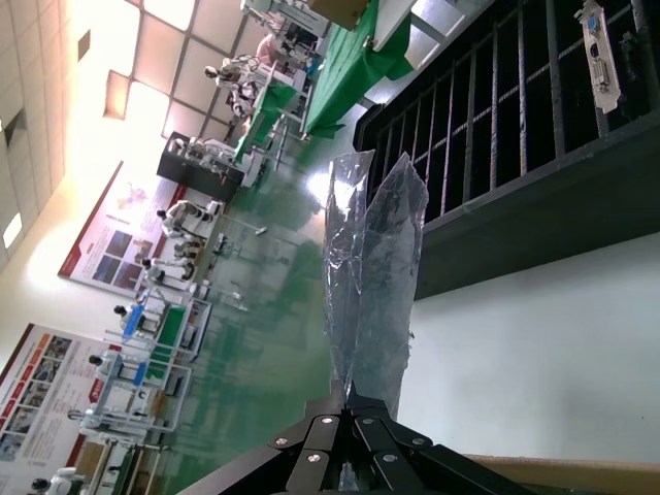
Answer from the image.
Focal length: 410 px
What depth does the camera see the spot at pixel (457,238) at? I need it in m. 0.48
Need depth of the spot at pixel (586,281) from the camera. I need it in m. 0.44
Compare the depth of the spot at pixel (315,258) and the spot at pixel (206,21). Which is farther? spot at pixel (206,21)
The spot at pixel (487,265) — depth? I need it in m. 0.53
